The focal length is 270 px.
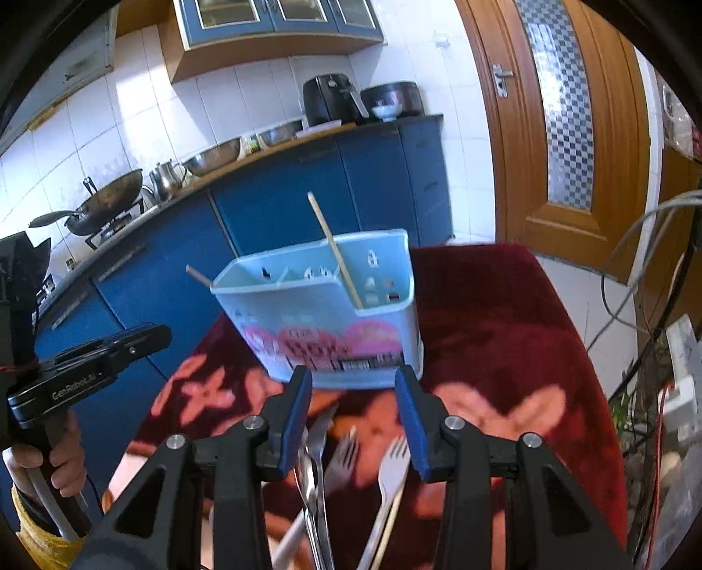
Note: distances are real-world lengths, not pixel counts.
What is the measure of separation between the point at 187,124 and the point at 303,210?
73.1cm

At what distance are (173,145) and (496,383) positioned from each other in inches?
51.20

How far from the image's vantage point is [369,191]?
3.271 feet

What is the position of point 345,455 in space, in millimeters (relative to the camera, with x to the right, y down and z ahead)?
(-6, 133, 210)

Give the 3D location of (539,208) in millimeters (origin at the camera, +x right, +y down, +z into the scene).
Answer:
(993, -510, 1106)

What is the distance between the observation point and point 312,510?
0.557ft

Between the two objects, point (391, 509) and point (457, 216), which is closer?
point (391, 509)

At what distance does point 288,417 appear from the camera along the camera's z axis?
0.271ft

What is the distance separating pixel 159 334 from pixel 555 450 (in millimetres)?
338

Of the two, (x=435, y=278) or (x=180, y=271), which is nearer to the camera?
(x=435, y=278)

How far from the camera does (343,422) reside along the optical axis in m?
0.244

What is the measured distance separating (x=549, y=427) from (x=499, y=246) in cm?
34.3

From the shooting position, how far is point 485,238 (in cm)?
148.5

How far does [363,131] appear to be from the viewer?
0.873m

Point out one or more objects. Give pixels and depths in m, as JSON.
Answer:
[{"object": "spoon", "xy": [309, 473], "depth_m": 0.195}, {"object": "light blue utensil caddy", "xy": [324, 325], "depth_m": 0.228}, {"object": "wooden chopstick", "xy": [334, 251], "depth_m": 0.247}]

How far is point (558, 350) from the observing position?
0.237 meters

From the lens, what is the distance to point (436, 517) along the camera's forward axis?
14.9 centimetres

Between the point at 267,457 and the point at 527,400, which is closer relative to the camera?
the point at 267,457
